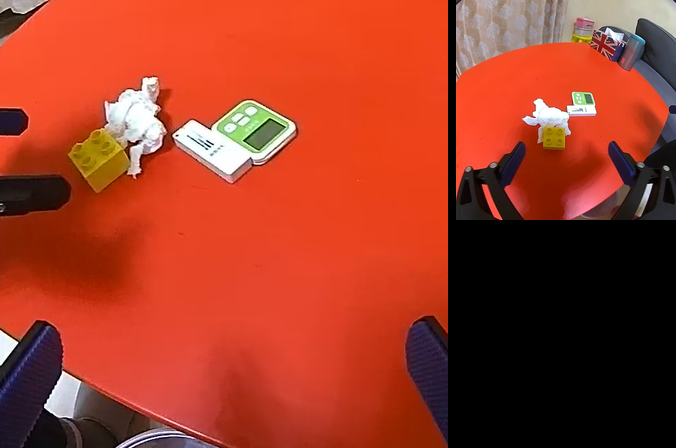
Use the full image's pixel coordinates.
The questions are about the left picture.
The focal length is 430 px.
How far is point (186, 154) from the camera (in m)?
0.285
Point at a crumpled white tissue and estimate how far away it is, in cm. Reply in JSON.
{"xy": [133, 116], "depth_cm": 29.1}
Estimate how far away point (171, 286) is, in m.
0.230
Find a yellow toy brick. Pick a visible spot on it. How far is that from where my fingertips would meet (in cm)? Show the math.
Where the fingertips would meet: pixel (234, 324), depth ≈ 12.9 cm
Yellow toy brick: pixel (96, 158), depth ≈ 27.2 cm
Ahead = object depth - fingertip depth = 27.2 - 12.9 = 14.3 cm
Right of the fingertips ≈ -8.9 cm
Down from the fingertips ≈ -6.8 cm
Straight-line distance = √(ahead² + right² + down²) = √(14.3² + (-8.9)² + (-6.8)²) = 18.2 cm
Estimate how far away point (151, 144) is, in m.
0.281
